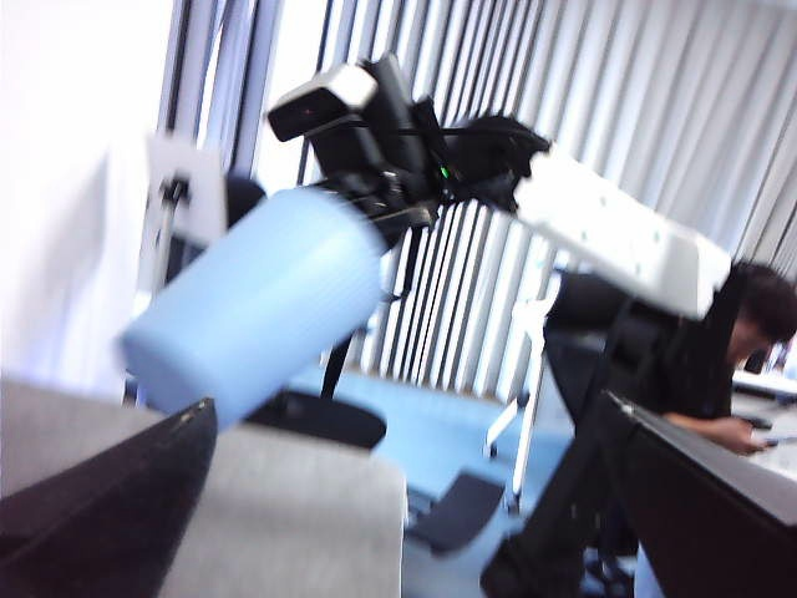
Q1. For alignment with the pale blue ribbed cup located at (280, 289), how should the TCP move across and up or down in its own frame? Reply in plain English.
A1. Move 0.065 m left and 0.025 m down.

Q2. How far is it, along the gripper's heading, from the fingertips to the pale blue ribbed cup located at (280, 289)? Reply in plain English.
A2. Still 0.159 m.

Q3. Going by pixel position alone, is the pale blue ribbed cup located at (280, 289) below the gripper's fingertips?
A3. No.

